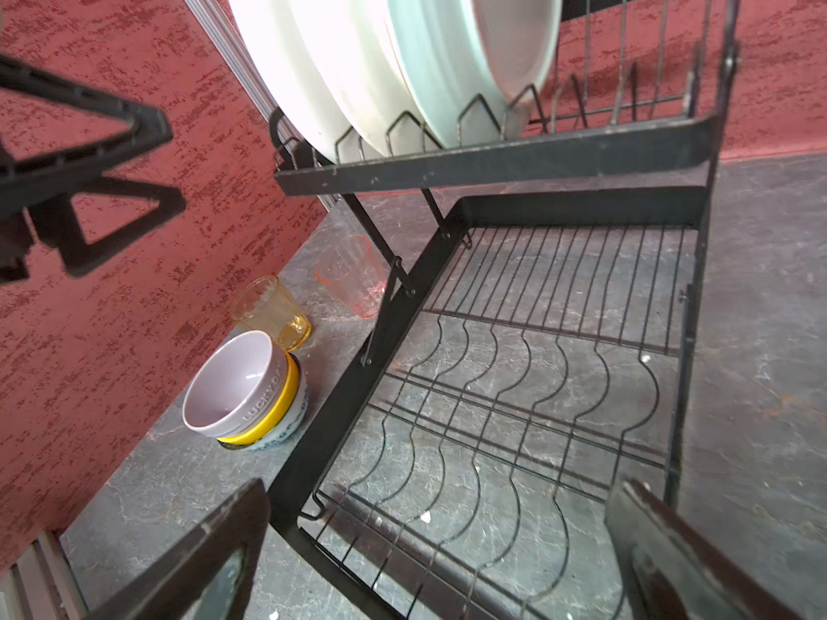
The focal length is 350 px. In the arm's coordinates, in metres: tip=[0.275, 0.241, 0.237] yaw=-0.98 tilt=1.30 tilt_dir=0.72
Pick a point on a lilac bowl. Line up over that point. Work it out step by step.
Lilac bowl: pixel (235, 386)
Spot straight below the gripper: (563, 612)
Offset right in the image ≈ -0.317 m
Offset up in the image ≈ 0.204 m
Image right, in the arm's axes = (cos(yaw), sin(yaw)) = (cos(-0.98), sin(-0.98)) = (0.557, -0.830)
Image up, in the arm's axes = (-sin(yaw), cos(yaw)) = (0.830, 0.557)
Move = offset right * image right + offset up * image up = -0.317 * (0.557, -0.830) + 0.204 * (0.830, 0.557) = (-0.007, 0.377) m
Target = tip + move = (0.275, 0.241) + (-0.007, 0.377) = (0.268, 0.618) m
Distance to move = sqrt((-0.007)^2 + 0.377^2) = 0.377 m
Already lined up (within 0.02 m)? 0.377 >= 0.02, so no
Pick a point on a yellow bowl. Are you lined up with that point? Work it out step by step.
Yellow bowl: pixel (275, 411)
Spot straight below the gripper: (563, 612)
Offset right in the image ≈ -0.245 m
Offset up in the image ≈ 0.161 m
Image right, in the arm's axes = (cos(yaw), sin(yaw)) = (cos(-0.98), sin(-0.98)) = (0.557, -0.830)
Image up, in the arm's axes = (-sin(yaw), cos(yaw)) = (0.830, 0.557)
Move = offset right * image right + offset up * image up = -0.245 * (0.557, -0.830) + 0.161 * (0.830, 0.557) = (-0.003, 0.293) m
Target = tip + move = (0.275, 0.241) + (-0.003, 0.293) = (0.272, 0.534) m
Distance to move = sqrt((-0.003)^2 + 0.293^2) = 0.293 m
Lined up (within 0.02 m)? 0.293 >= 0.02, so no
